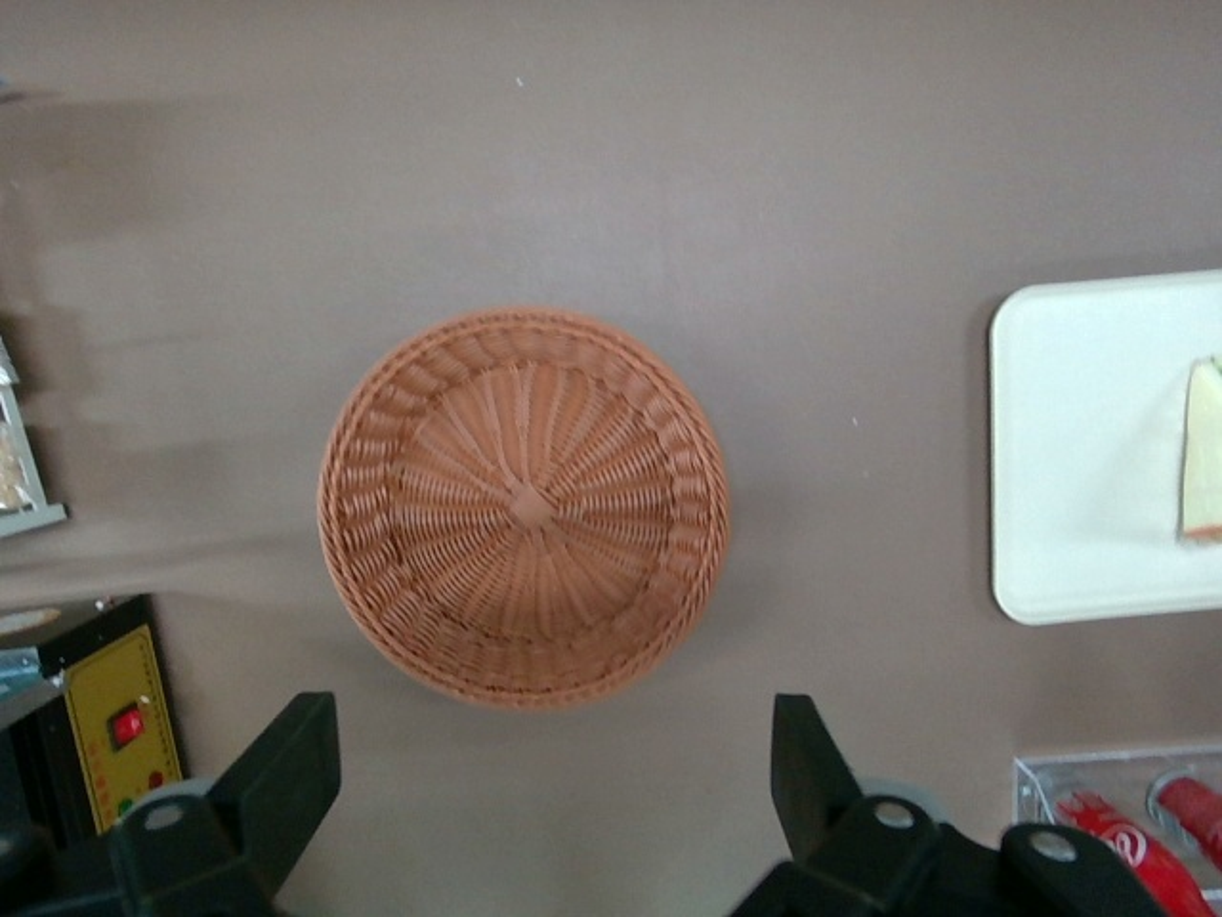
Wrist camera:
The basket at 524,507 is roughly 29cm across.
